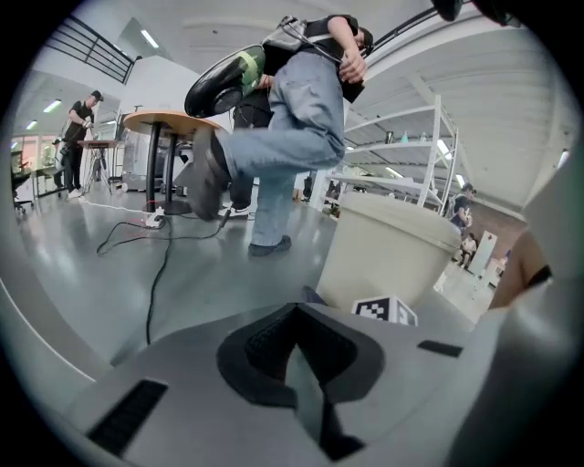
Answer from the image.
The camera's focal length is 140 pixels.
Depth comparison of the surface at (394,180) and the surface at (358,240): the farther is the surface at (394,180).
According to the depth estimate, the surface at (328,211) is 2809 millimetres from the camera.
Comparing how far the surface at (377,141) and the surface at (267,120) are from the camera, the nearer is the surface at (267,120).
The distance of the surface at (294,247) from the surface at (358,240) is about 666 millimetres.
